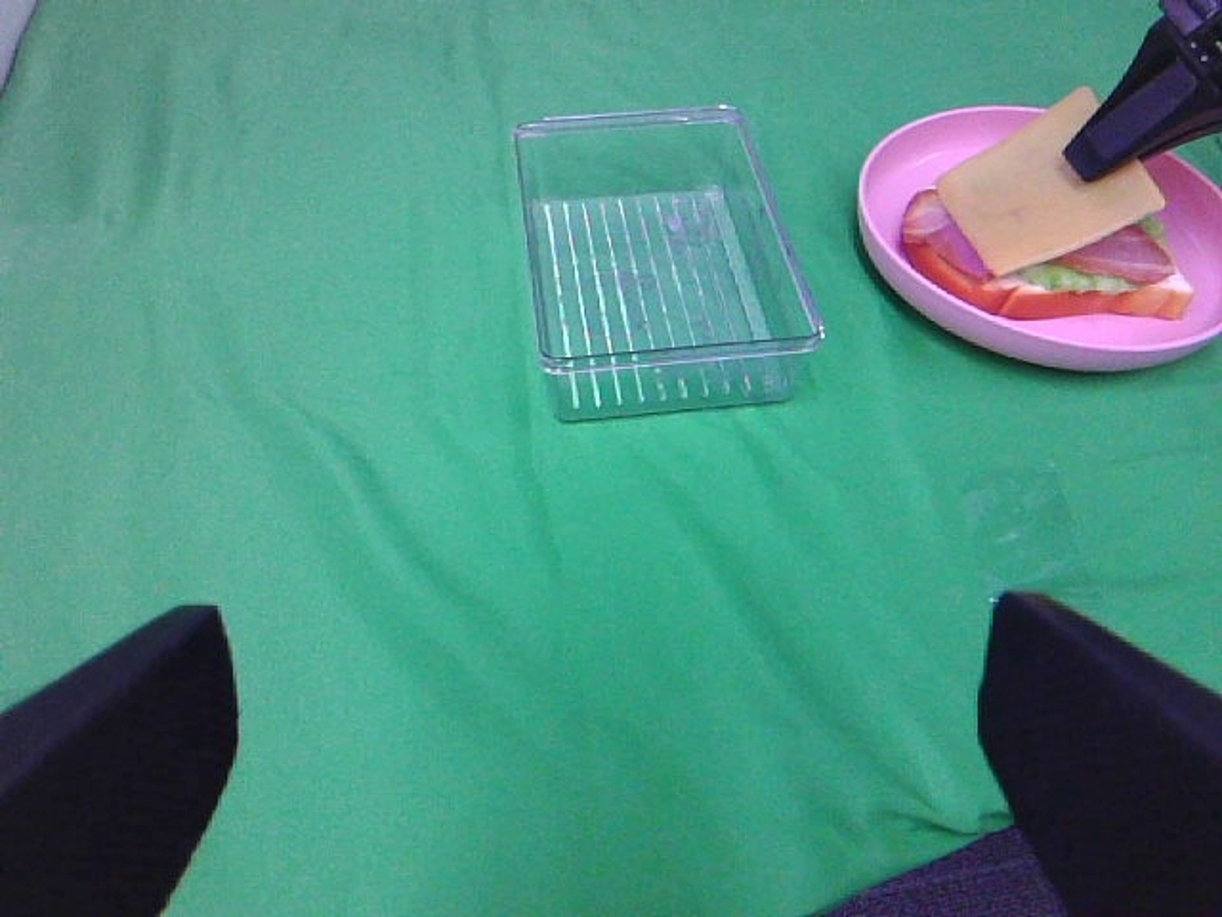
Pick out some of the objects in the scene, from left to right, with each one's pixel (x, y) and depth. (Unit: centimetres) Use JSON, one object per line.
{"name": "clear plastic basket", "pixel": [665, 270], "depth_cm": 53.3}
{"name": "pink plate", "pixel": [917, 153], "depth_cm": 57.6}
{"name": "green lettuce", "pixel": [1051, 276], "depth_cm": 49.4}
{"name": "ham slice", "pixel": [1131, 253], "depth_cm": 50.4}

